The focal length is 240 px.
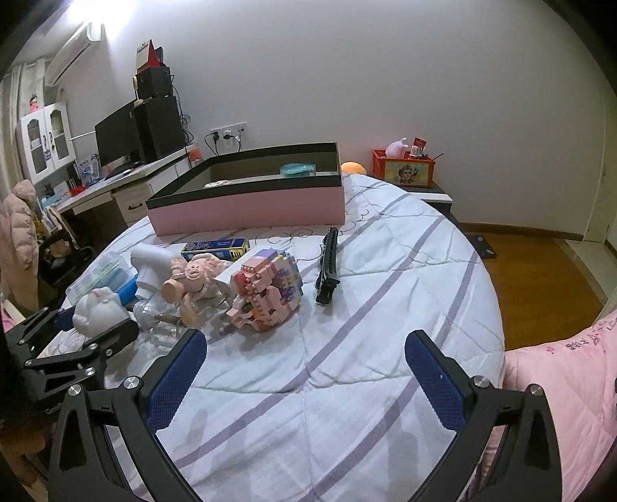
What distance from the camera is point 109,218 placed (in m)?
1.72

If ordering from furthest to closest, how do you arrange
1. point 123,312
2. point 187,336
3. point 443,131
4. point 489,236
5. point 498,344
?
point 489,236
point 443,131
point 123,312
point 498,344
point 187,336

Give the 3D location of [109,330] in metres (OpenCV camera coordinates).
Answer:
(-0.141, 0.048, 0.125)

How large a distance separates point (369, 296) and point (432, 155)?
146.3cm

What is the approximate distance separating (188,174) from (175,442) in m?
0.43

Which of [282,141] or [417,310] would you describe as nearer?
[417,310]

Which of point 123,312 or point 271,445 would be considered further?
point 123,312

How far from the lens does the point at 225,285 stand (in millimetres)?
166

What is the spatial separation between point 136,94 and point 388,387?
160.4 centimetres

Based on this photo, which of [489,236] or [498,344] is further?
[489,236]

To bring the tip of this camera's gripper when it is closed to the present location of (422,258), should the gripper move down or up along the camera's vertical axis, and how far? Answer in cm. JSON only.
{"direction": "up", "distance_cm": 4.3}

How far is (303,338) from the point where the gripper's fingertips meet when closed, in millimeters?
34

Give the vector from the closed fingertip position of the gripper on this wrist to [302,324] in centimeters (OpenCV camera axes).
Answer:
(-0.2, 0.7, 4.1)

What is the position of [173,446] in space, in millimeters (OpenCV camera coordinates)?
(-79, 111, 96)

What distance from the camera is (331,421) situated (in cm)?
11.1

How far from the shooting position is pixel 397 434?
0.10 metres

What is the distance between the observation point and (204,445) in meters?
0.10

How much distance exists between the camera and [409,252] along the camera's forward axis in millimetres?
221

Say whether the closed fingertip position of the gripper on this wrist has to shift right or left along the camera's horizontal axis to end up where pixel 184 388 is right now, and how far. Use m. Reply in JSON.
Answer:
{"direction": "left", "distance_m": 0.051}

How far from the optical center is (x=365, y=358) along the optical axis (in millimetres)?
140

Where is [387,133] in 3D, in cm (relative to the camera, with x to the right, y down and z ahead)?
(49.1, -77.3, 118.9)

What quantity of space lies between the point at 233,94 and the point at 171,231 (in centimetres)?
127.0

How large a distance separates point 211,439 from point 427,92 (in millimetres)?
1610

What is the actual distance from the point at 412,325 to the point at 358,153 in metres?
1.36

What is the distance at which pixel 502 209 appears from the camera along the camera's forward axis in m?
1.33

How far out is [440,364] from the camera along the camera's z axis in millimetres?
74

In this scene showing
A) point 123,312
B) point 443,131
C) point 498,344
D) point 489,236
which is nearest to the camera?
point 498,344
